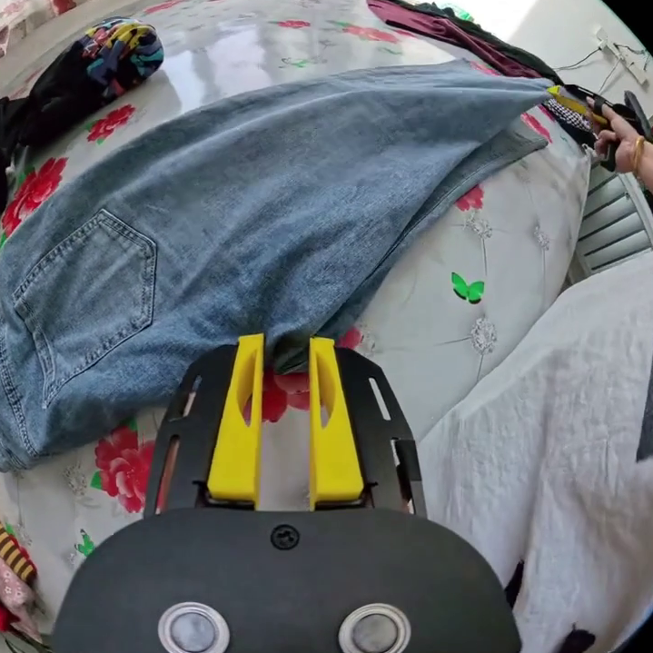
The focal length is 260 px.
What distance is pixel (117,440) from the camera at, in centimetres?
15.6 centimetres
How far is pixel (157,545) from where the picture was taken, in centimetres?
3.4 centimetres
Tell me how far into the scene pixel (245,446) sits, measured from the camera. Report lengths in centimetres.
6.8 centimetres
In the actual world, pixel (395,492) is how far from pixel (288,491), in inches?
5.8 inches
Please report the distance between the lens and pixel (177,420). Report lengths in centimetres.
7.1 centimetres
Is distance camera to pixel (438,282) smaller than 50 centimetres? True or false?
true
